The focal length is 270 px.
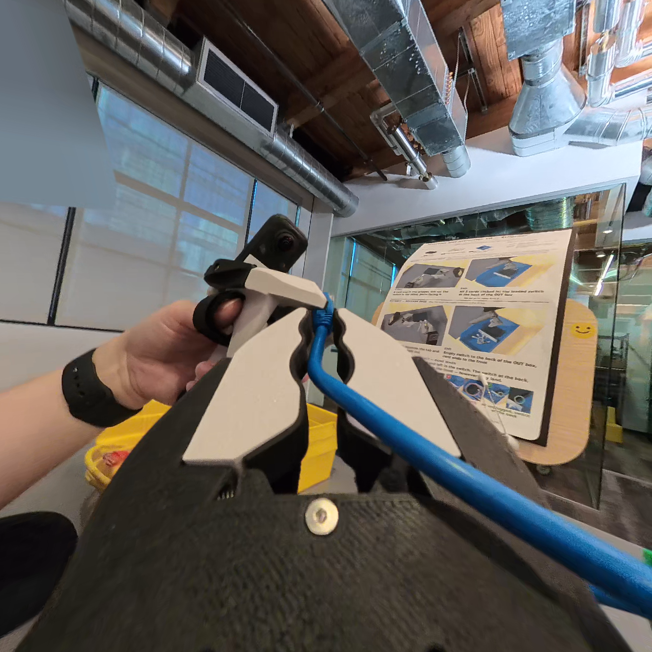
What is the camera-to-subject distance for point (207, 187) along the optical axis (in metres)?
2.987

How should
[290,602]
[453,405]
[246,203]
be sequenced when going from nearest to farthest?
1. [290,602]
2. [453,405]
3. [246,203]

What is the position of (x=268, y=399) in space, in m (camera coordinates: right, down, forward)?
(-0.017, 0.021, 0.079)

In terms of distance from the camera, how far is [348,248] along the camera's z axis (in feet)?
16.037

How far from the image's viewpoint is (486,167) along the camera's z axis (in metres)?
2.652

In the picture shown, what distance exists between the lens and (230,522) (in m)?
0.049

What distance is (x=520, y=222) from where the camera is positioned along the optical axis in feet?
12.480

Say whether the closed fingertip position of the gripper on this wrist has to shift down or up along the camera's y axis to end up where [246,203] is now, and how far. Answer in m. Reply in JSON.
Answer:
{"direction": "up", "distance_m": 1.485}

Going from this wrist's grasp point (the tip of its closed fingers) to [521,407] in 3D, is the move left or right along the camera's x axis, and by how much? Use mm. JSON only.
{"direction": "right", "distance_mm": 258}

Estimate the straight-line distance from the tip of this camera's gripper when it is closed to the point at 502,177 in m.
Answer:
3.216

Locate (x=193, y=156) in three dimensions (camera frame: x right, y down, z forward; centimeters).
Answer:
(-138.1, -177.2, 285.7)

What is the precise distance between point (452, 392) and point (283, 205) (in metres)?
4.074

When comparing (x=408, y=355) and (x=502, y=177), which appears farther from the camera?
(x=502, y=177)

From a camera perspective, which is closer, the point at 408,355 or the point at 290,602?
the point at 290,602

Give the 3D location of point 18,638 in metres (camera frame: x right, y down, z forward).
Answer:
(-0.212, 0.215, 0.188)

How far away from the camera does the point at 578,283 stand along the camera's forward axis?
4477mm

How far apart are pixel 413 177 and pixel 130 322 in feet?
10.926

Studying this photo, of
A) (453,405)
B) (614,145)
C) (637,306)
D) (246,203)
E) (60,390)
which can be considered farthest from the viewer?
(637,306)

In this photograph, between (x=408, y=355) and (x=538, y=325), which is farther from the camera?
(x=538, y=325)

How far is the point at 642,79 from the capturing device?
68.50 inches

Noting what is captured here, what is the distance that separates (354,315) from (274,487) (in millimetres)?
287

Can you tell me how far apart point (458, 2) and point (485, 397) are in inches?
103.60

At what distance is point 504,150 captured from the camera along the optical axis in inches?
100.85

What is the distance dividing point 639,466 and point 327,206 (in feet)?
16.098

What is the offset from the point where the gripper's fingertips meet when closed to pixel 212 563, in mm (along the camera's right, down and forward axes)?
(-17, 45, -101)

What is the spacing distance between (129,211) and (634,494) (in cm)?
509.2

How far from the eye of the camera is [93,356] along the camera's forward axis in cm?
21.5
